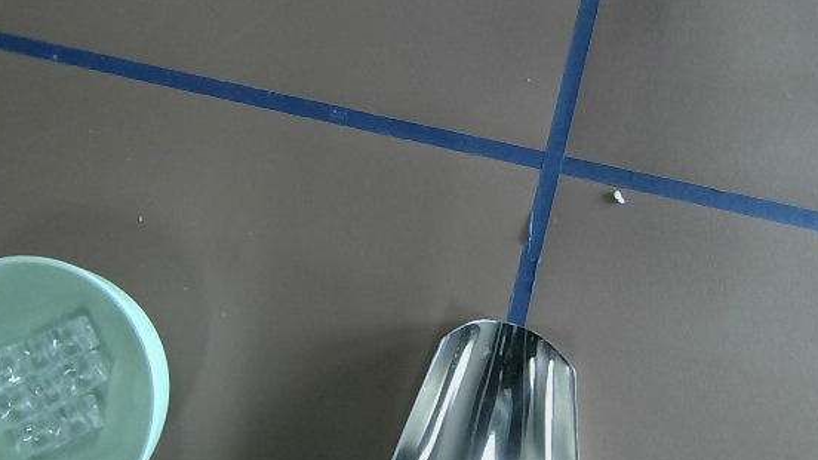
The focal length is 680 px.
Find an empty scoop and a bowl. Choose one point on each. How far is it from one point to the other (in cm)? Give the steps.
Empty scoop: pixel (477, 453), depth: about 34.1 cm
Bowl: pixel (48, 405), depth: about 36.8 cm
Gap across the image: about 23.0 cm
Depth gap = 36.8 - 34.1 = 2.7 cm
Straight-line distance = sqrt(gap across the image^2 + depth gap^2) = sqrt(23.0^2 + 2.7^2) = 23.2 cm
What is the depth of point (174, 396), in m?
0.376
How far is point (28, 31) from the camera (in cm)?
39.4
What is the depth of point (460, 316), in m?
0.371
